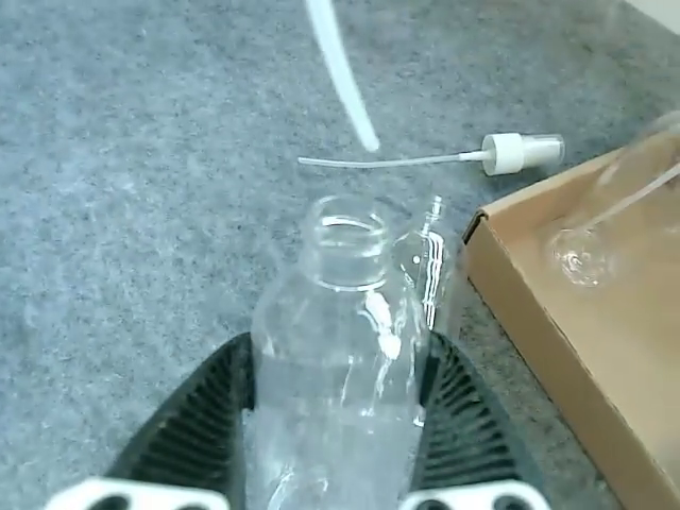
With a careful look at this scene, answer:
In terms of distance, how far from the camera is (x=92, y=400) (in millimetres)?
195

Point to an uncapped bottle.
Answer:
(340, 308)

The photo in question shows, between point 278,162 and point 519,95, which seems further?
point 519,95

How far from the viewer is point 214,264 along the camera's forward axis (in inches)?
9.06

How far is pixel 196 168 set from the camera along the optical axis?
0.256 metres

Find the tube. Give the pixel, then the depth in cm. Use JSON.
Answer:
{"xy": [342, 69], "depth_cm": 30.4}

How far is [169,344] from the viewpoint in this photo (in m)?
0.209

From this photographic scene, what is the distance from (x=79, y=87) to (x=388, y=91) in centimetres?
18.1

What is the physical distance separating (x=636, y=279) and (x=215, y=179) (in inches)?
8.88

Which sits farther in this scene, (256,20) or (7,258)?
(256,20)

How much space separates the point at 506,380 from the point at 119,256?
0.188m

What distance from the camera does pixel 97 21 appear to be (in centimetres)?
30.6

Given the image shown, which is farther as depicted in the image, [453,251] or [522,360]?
[453,251]

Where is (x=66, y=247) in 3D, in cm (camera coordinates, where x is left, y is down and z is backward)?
(13.5, -0.4, -22.7)

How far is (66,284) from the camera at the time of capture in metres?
0.218

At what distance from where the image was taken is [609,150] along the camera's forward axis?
0.291 meters

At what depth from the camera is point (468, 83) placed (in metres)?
0.309

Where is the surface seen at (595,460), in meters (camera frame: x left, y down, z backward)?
(-0.100, 0.084, -0.198)

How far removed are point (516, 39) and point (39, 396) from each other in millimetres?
347
